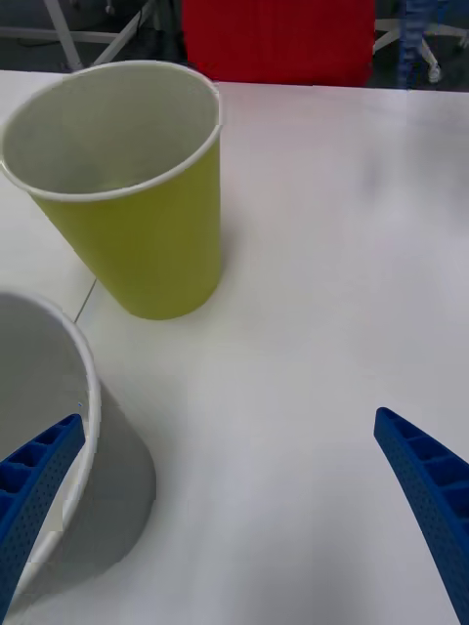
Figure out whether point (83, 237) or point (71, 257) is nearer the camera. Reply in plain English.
Going with point (83, 237).
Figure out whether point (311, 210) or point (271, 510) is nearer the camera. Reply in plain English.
Going with point (271, 510).
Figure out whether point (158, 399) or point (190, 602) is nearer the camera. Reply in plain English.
Going with point (190, 602).
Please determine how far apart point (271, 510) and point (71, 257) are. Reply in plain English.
Looks like 0.434m.
